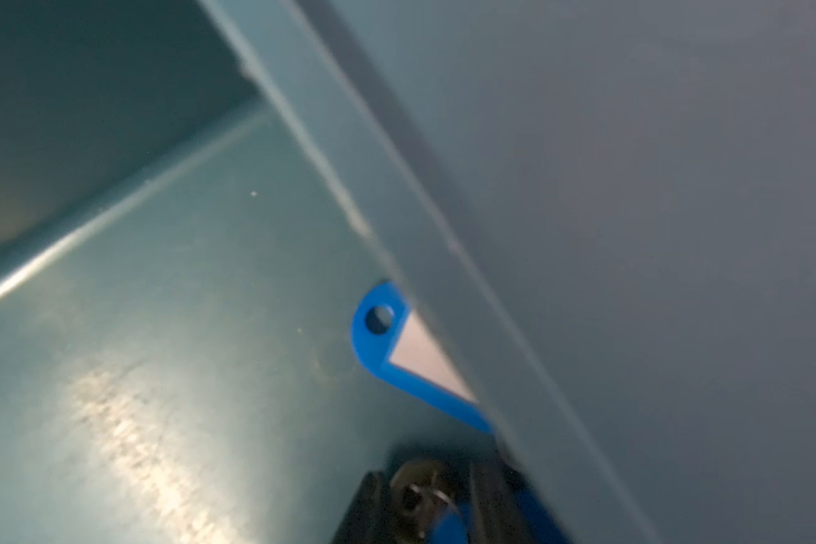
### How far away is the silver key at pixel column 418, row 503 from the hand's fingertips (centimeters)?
approximately 0.2 cm

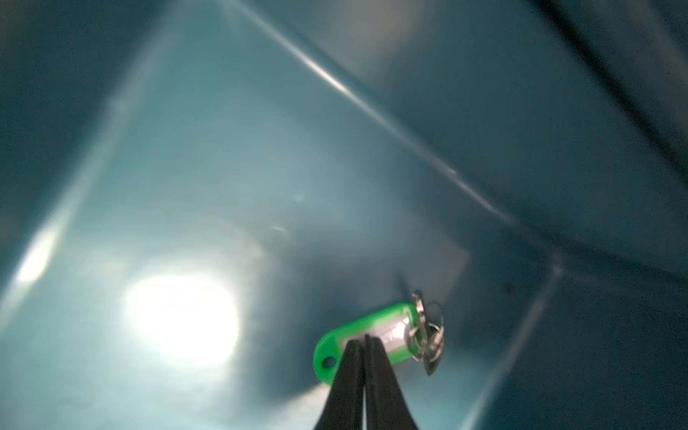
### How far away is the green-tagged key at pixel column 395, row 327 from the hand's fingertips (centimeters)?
approximately 2.4 cm

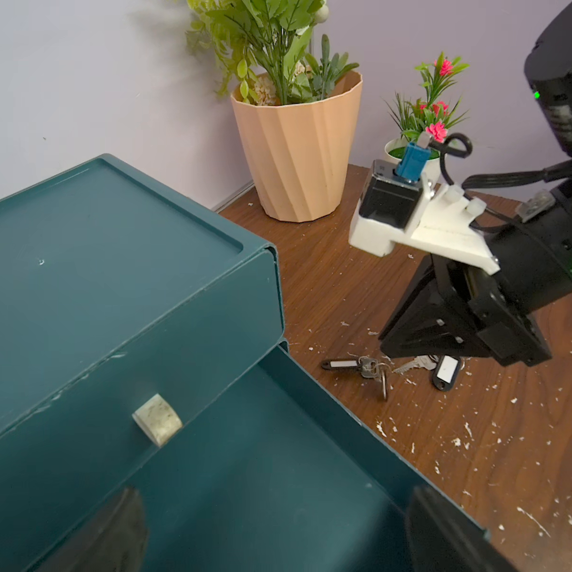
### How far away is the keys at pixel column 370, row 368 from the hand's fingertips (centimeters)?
approximately 29.4 cm

